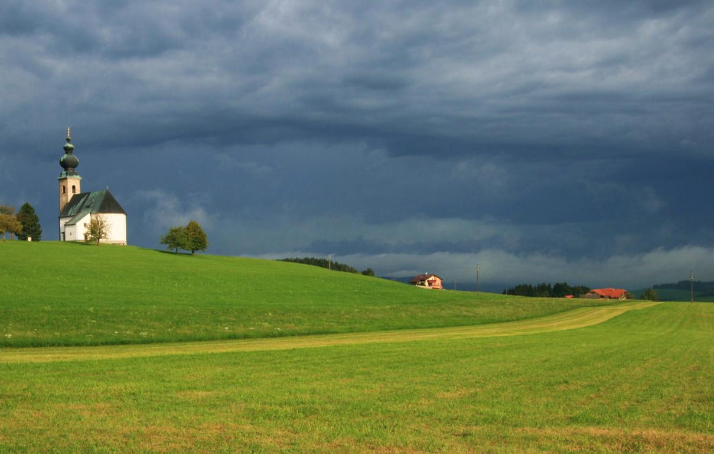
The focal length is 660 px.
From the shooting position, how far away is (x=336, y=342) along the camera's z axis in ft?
115

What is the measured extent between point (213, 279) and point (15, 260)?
2385 centimetres

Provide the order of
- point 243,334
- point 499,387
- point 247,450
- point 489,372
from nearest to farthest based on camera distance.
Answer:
point 247,450
point 499,387
point 489,372
point 243,334

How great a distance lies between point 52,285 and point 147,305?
13.7 m

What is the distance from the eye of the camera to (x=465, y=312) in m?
61.9

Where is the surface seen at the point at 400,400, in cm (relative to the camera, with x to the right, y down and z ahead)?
(98, 393, 1506)

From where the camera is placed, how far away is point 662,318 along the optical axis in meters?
66.4

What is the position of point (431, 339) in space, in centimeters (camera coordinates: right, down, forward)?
(388, 587, 3466)

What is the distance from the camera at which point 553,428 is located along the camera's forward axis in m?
12.3

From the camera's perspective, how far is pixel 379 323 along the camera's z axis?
164ft

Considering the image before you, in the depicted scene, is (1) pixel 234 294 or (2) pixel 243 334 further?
(1) pixel 234 294

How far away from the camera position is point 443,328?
162 ft

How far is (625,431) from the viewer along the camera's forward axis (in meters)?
12.1

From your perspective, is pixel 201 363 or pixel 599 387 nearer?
pixel 599 387

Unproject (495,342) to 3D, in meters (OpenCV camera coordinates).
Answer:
(6.62, 5.53, 31.84)

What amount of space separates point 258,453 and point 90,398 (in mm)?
6508

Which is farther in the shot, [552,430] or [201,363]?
[201,363]

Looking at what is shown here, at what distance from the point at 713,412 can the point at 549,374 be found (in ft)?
18.7

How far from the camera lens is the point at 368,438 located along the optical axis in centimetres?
1145

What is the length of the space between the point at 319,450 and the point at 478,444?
2678mm

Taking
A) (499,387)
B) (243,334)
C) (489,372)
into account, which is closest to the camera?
(499,387)

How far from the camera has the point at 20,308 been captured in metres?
42.6

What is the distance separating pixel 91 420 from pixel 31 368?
9.74m
